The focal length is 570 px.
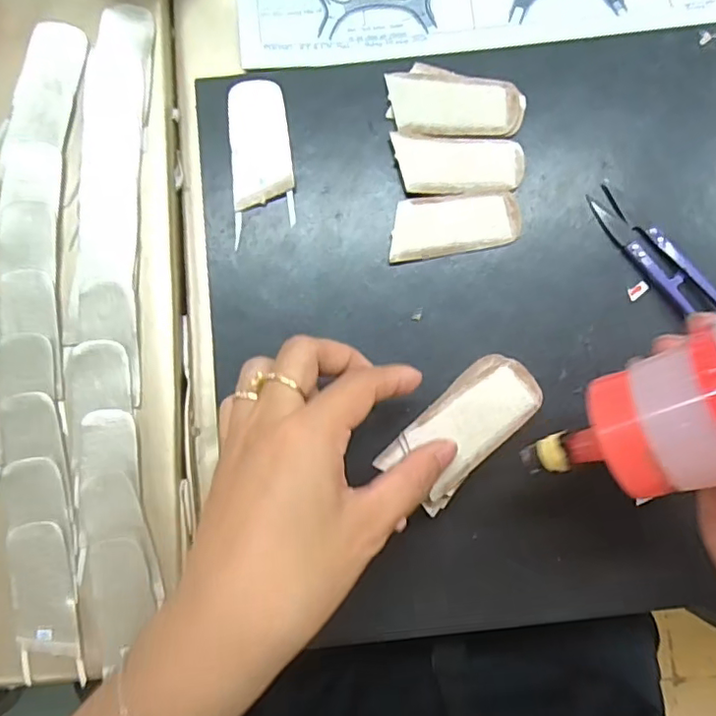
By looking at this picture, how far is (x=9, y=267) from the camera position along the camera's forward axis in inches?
12.41

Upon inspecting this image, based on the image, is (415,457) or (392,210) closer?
(415,457)

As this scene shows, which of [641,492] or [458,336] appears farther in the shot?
[458,336]

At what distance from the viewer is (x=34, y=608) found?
29.9 centimetres

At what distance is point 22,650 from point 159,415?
138 millimetres

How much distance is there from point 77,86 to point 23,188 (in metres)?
0.066

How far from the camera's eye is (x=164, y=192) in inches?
13.03

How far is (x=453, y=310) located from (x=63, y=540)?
0.781ft

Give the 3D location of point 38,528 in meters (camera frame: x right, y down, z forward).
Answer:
(-0.166, 0.089, 0.300)

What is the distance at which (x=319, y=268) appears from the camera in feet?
0.998

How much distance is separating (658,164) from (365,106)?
15.9 cm

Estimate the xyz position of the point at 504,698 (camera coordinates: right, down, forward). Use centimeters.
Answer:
(8.6, 20.1, 33.8)

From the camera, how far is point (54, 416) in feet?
1.015

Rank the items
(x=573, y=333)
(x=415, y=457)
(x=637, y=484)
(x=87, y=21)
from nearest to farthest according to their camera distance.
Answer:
1. (x=637, y=484)
2. (x=415, y=457)
3. (x=573, y=333)
4. (x=87, y=21)

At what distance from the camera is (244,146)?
0.309 m

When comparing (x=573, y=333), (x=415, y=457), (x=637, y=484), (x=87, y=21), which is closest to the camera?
(x=637, y=484)

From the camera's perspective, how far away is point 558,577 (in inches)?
11.36

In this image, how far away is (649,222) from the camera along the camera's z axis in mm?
302

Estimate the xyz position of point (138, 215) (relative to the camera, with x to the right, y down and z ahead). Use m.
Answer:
(-0.124, -0.080, 0.324)

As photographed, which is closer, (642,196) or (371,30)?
(642,196)

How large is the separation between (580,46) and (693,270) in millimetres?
139

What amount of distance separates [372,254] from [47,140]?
0.195 metres

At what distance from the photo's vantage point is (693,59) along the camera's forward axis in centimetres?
31.1
